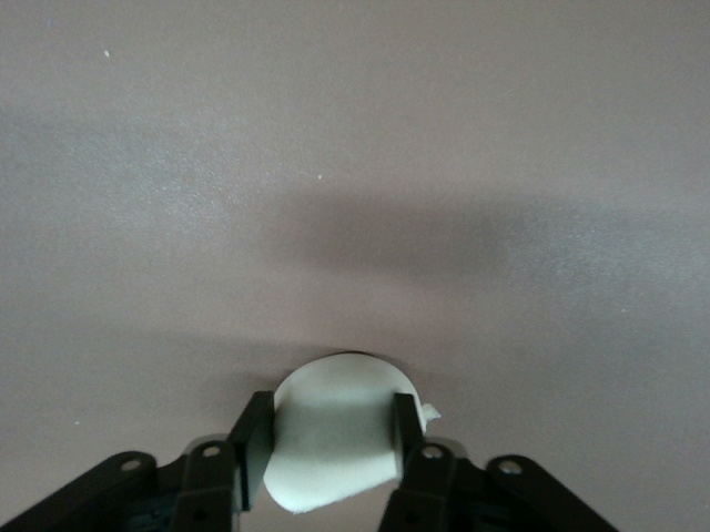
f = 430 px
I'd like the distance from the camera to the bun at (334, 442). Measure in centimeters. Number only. 14.7
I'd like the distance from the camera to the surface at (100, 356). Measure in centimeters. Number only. 17.1
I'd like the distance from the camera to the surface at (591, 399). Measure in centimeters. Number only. 18.4
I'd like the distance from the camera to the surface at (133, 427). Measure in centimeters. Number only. 17.7
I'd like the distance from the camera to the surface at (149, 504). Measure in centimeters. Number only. 10.4
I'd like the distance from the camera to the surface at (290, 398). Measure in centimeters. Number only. 15.6
